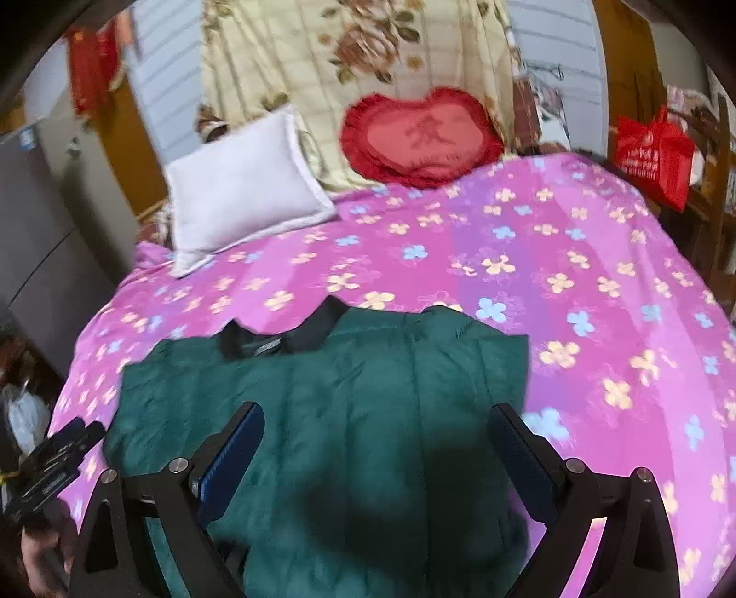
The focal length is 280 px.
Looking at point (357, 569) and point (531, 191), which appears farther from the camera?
point (531, 191)

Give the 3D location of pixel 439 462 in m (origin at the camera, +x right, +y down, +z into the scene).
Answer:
(0.043, 0.084, 0.158)

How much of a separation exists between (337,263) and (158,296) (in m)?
0.474

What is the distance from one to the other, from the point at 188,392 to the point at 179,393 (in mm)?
14

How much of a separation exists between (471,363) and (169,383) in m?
0.305

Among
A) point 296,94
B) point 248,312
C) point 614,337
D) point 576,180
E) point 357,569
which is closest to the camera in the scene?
point 357,569

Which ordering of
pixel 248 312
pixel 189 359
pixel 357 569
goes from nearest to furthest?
pixel 357 569 < pixel 189 359 < pixel 248 312

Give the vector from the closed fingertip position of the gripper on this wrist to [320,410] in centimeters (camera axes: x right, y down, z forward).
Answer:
(-3.8, 2.5, 7.3)

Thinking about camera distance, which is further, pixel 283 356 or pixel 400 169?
pixel 400 169

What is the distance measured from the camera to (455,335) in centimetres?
24.6

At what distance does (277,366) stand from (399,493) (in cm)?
15.0

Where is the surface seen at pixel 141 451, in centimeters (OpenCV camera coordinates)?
(-24.0, 13.1, 20.3)

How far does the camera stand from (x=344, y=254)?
454 millimetres

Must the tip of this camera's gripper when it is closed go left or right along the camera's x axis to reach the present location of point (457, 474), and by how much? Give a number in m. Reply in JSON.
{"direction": "right", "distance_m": 0.052}

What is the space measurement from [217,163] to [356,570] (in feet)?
2.676

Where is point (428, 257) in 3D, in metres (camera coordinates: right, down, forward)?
(0.084, -0.101, 0.402)

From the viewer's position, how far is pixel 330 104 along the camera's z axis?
2.072ft

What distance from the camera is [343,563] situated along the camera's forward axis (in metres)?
0.125

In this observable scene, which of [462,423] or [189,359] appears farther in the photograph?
[189,359]

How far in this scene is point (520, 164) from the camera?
58.2 cm

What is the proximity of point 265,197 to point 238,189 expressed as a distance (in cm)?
7.6

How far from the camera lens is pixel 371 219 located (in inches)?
20.66

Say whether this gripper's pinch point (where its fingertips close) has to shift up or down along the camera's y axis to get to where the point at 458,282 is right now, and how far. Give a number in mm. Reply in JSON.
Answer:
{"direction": "up", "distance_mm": 94}

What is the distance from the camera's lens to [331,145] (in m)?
0.701

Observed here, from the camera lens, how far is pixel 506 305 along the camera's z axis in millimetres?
310

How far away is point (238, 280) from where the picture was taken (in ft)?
1.572

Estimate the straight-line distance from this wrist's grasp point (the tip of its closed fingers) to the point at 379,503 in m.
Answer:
0.071
